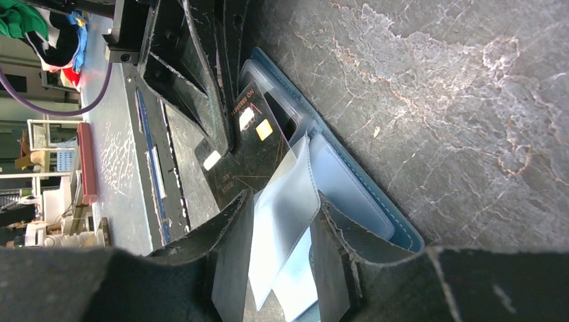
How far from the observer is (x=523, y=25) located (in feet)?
0.31

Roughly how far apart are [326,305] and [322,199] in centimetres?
4.5

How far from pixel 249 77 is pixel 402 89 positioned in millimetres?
102

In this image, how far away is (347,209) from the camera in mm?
144

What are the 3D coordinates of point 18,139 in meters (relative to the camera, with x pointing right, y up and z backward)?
(-3.900, 0.317, -4.292)

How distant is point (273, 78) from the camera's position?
183mm

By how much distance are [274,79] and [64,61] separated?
887mm

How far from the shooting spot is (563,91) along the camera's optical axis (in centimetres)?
8.9

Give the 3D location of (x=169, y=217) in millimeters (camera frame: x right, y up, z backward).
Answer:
(-133, -65, -341)

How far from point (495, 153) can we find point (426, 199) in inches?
1.18

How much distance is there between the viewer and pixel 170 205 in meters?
0.34

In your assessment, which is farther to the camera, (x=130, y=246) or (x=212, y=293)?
(x=130, y=246)

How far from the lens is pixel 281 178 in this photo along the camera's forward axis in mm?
170

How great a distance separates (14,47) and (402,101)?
253.69 inches

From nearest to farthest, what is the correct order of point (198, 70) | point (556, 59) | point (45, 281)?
1. point (45, 281)
2. point (556, 59)
3. point (198, 70)

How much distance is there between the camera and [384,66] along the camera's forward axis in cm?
13.3

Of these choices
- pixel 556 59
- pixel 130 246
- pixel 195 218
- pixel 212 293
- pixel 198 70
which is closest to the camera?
pixel 212 293

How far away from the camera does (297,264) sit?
0.583 feet

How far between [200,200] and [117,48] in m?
0.14

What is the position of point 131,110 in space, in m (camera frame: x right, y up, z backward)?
(-0.230, 0.076, -0.442)

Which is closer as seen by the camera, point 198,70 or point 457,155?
point 457,155

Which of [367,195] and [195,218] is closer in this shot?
[367,195]

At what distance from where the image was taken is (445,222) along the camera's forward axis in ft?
0.38
